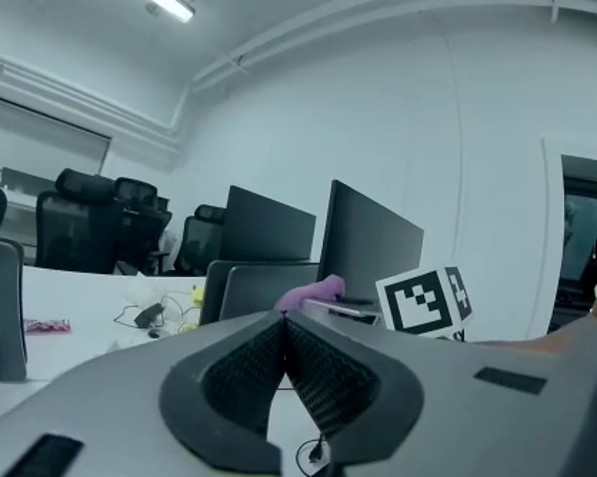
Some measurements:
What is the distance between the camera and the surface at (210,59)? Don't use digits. Two hundred twenty-nine centimetres.
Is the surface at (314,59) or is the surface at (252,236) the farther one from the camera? The surface at (314,59).
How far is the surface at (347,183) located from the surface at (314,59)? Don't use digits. One hundred forty-four centimetres.
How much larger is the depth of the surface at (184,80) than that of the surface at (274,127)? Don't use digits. Fifty-nine centimetres.
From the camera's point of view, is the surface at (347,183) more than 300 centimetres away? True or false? False.
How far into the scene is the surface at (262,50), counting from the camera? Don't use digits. One hundred seventy-two centimetres.
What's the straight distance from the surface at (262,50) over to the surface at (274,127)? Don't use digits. Eighty-nine centimetres.
